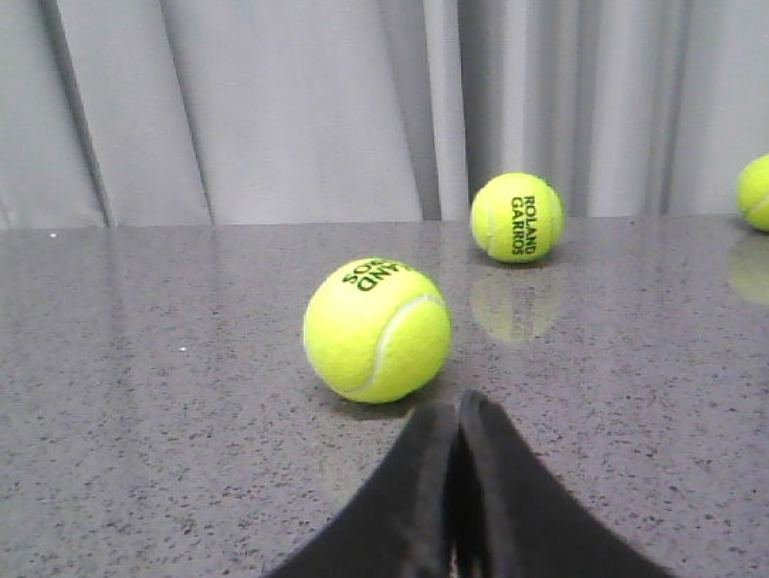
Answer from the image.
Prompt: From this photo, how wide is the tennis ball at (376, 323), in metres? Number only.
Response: 0.067

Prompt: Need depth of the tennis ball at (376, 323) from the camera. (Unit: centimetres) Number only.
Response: 30.1

